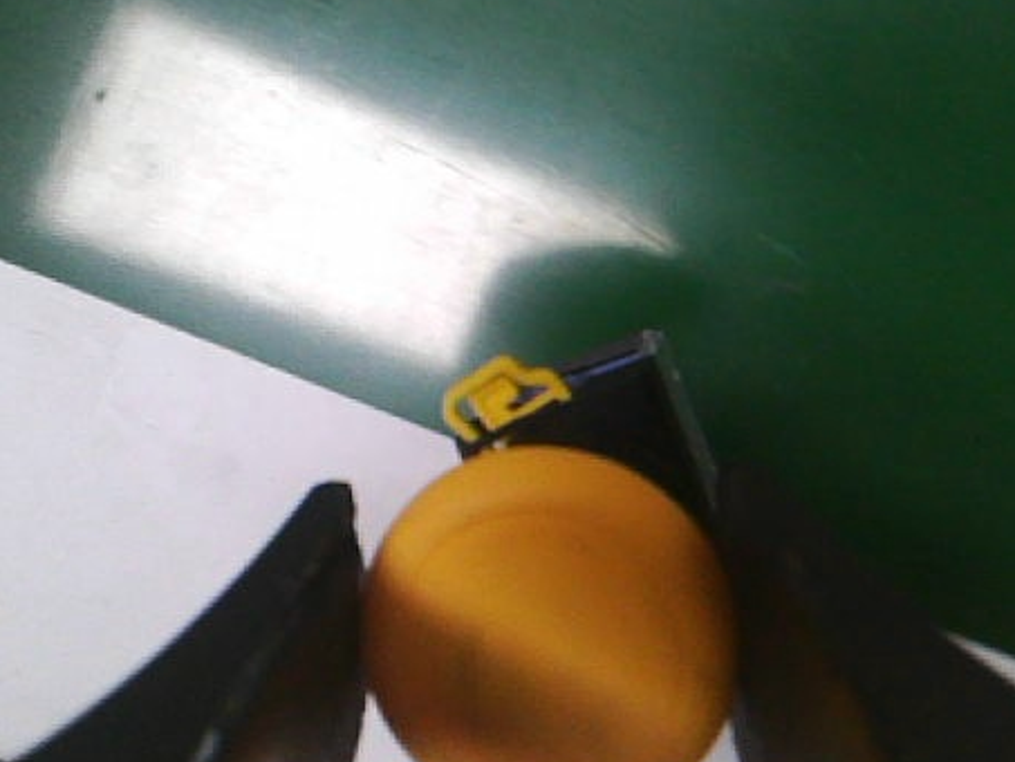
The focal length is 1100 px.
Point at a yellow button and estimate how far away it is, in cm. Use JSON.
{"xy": [547, 628], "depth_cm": 9.6}
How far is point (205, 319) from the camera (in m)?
0.253
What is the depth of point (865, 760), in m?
0.068
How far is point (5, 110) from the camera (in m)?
0.256
